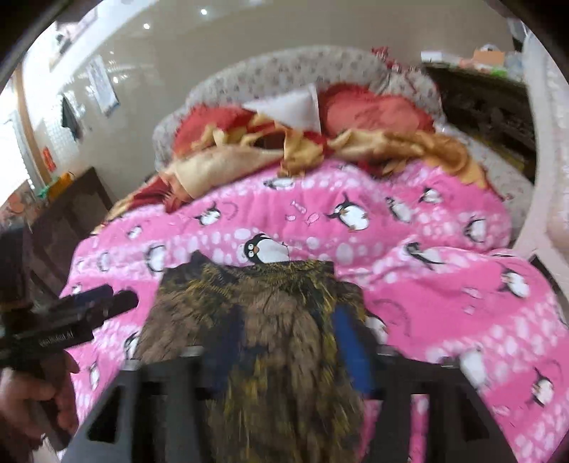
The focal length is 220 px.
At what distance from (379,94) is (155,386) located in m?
0.96

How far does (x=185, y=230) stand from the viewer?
28.1cm

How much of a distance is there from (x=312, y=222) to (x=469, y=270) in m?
0.19

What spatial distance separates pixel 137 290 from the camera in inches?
11.22

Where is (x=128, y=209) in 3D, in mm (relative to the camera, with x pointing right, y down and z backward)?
(-356, -97, -399)

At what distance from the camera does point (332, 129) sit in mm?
662

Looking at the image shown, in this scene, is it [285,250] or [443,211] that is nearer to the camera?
[285,250]

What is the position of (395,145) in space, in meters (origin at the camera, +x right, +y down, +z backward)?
(0.202, -0.195, -0.332)

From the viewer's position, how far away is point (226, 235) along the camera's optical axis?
9.70 inches

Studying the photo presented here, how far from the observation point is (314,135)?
36.2 cm

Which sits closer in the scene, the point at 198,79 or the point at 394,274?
the point at 394,274

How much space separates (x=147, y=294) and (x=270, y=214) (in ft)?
0.70

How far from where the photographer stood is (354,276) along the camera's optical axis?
230mm

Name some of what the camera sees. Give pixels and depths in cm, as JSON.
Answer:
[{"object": "grey patterned headboard", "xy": [284, 71], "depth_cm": 64.0}]

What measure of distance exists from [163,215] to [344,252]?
0.32 metres

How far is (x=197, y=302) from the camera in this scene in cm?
21.6

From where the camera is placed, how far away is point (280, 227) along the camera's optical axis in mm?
257

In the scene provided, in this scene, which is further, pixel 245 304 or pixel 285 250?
pixel 285 250
